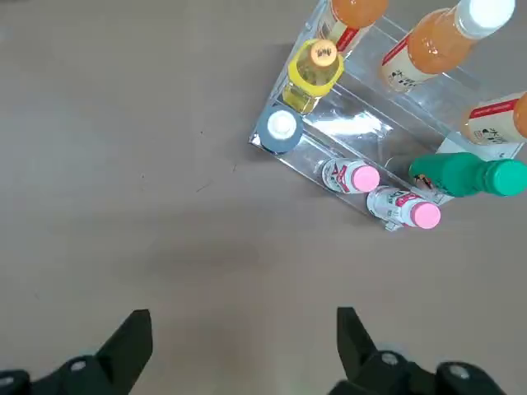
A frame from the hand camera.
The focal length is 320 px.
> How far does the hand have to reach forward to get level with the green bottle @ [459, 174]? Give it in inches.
About 11.3 inches
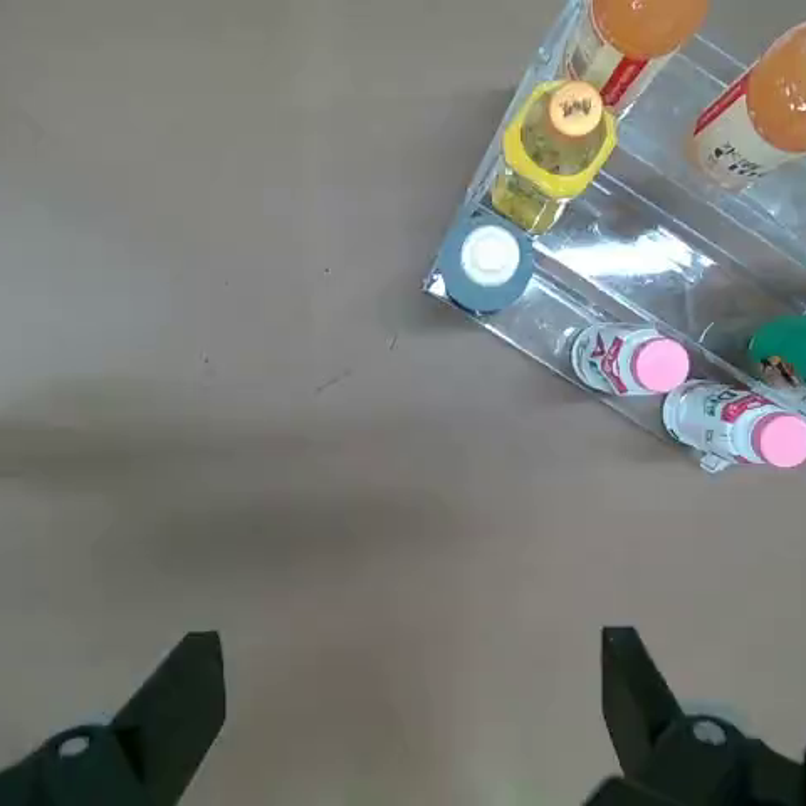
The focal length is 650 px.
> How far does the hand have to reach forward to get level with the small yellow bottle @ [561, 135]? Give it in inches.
About 8.3 inches
